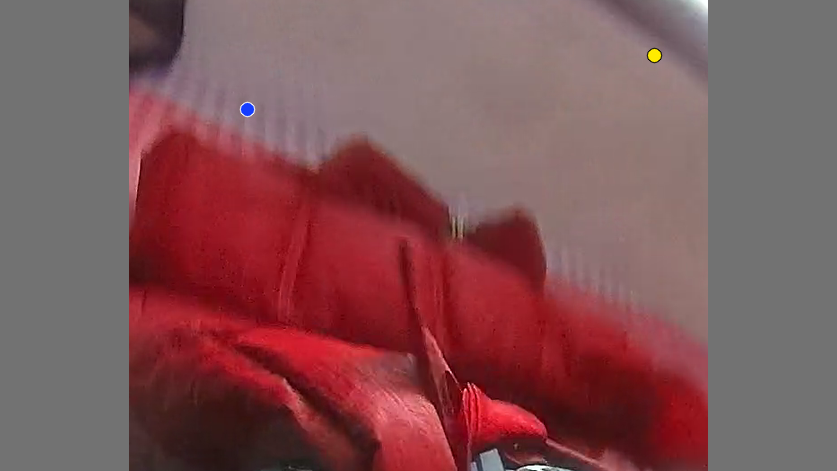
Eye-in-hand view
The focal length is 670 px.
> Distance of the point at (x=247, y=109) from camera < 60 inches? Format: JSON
{"result": true}
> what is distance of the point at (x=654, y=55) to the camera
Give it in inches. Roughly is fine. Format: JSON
{"result_in": 31}
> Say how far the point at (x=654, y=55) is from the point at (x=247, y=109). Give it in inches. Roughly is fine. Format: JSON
{"result_in": 20}
